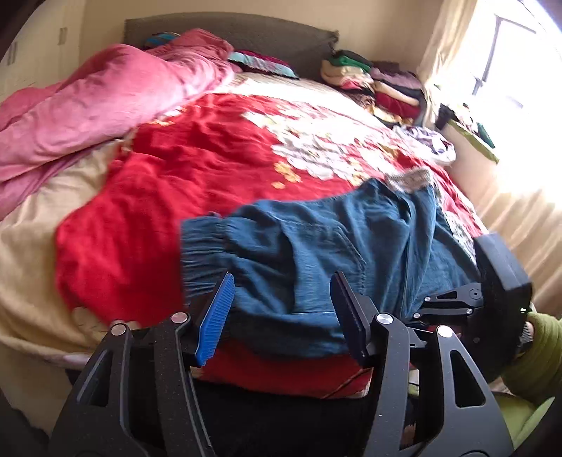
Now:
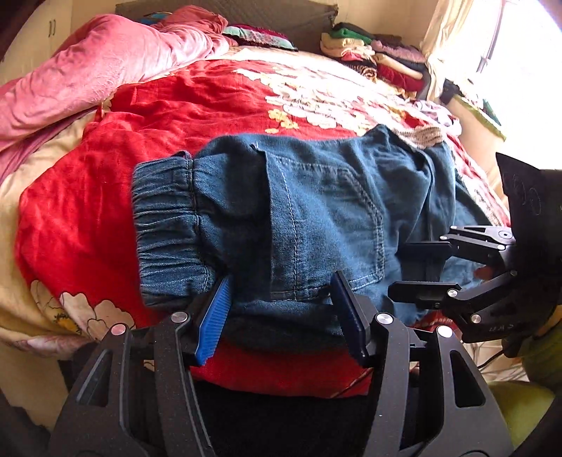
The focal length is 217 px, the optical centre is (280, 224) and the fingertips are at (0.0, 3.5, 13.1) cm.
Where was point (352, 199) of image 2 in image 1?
[342, 251]
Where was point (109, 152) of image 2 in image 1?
[141, 198]
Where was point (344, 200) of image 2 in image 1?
[335, 252]
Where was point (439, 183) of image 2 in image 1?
[419, 228]
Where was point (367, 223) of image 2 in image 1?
[353, 269]
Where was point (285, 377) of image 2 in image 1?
[290, 380]
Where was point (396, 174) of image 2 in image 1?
[381, 223]
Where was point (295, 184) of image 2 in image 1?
[298, 241]
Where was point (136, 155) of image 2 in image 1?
[167, 205]
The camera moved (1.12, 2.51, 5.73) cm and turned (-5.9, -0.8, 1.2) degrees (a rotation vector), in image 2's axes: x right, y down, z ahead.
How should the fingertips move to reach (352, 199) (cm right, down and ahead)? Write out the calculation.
Match in image 1: (342, 251)
Lens distortion: too large to triangulate
Depth: about 17.7 cm
Right of the camera: about 6.1 cm
Down from the camera: about -2.1 cm
From the fingertips = (right, down, depth) - fingertips = (6.1, -2.1, 17.7) - (0.0, 3.5, 13.1) = (6.1, -5.6, 4.6) cm
Would the fingertips close on that exact spot? no
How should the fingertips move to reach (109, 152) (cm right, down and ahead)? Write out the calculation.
Match in image 1: (141, 198)
Lens distortion: too large to triangulate
Depth: about 16.3 cm
Right of the camera: about -17.7 cm
Down from the camera: about -7.5 cm
From the fingertips = (right, down, depth) - fingertips = (-17.7, -7.5, 16.3) - (0.0, 3.5, 13.1) = (-17.7, -11.0, 3.2) cm
Would the fingertips close on that exact spot? no
